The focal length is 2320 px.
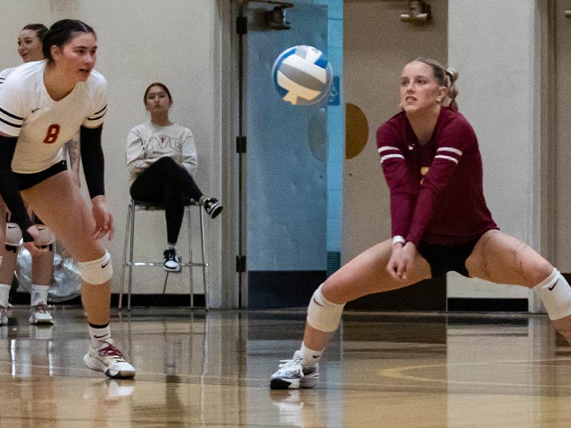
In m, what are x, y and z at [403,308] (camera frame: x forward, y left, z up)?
(23.14, -1.17, -0.94)

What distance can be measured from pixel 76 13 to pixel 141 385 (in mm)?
14408

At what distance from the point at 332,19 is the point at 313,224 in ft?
12.9

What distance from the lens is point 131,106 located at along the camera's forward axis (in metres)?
23.6

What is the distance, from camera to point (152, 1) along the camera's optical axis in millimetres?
23548

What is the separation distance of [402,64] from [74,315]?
439cm

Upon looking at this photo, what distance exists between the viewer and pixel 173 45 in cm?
2345

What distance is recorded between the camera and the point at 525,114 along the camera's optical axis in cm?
2138

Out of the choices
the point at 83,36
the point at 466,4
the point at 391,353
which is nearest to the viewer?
the point at 83,36

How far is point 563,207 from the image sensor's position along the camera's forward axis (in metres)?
22.0

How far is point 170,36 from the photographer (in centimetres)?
2345

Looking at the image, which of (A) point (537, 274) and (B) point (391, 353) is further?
(B) point (391, 353)

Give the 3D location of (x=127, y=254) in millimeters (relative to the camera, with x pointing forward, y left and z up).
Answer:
(23879, 1620, -420)

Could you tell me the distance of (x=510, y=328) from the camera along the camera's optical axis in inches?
688

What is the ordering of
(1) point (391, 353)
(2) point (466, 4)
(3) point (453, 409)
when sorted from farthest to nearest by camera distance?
(2) point (466, 4) > (1) point (391, 353) > (3) point (453, 409)

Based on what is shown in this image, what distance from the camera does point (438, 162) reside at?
9.15 metres

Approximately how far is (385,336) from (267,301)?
26.8 feet

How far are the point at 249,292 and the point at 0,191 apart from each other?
1398 cm

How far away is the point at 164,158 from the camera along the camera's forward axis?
21686 mm

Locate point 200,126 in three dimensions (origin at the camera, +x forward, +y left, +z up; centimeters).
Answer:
(2320, 85, 87)

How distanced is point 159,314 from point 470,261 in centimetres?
1186

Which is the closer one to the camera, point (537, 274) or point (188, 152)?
point (537, 274)

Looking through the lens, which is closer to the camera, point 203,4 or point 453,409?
point 453,409
